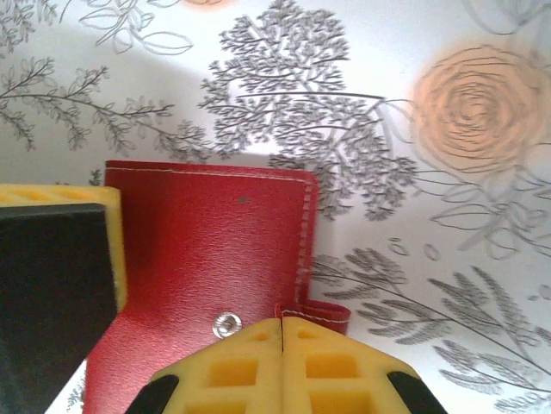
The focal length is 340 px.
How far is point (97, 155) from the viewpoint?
13.3 cm

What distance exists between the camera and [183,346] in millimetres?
120

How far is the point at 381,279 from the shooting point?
11.2 centimetres

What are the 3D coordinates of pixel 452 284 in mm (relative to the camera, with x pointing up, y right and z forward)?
(-25, 56, 107)

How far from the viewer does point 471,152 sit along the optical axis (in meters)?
0.104

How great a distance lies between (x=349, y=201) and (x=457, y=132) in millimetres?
40

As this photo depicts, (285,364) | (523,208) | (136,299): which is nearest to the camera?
(285,364)

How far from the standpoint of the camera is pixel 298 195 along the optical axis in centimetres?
11.0

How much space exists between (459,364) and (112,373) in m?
0.124

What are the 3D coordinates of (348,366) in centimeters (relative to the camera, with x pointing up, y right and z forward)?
(-3.4, 1.5, 7.1)

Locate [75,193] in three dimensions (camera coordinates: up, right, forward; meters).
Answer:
(0.004, -0.059, 0.097)

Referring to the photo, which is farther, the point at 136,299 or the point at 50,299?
the point at 136,299

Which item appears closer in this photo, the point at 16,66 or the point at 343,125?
the point at 343,125

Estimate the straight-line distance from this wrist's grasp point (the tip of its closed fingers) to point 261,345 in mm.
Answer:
20

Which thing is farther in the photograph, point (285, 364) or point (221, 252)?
point (221, 252)

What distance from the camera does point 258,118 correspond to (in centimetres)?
11.9

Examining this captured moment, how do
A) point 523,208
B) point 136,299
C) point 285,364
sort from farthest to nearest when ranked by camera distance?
point 136,299 → point 523,208 → point 285,364

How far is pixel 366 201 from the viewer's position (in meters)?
0.112

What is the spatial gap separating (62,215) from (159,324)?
6.3 cm

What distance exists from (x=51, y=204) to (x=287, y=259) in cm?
6.8

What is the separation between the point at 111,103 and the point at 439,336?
14.6 centimetres

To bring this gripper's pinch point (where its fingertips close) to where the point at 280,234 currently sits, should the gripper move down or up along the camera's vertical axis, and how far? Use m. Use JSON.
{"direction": "up", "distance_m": 0.027}

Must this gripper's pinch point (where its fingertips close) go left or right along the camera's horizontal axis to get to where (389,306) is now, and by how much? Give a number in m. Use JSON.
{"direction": "right", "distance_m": 0.036}

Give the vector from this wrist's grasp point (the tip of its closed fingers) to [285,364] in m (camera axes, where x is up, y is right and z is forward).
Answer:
(0.004, 0.000, -0.026)

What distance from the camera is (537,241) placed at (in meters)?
0.101

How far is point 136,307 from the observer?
0.124 m

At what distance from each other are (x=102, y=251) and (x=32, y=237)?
22 millimetres
